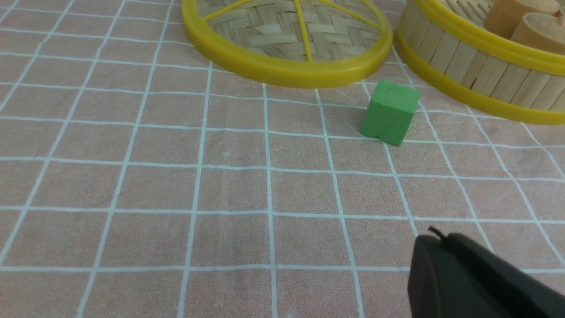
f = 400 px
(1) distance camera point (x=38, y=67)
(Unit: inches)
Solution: 12.7 inches.
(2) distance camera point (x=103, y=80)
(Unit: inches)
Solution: 12.7 inches.
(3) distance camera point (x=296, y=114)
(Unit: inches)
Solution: 12.9 inches.
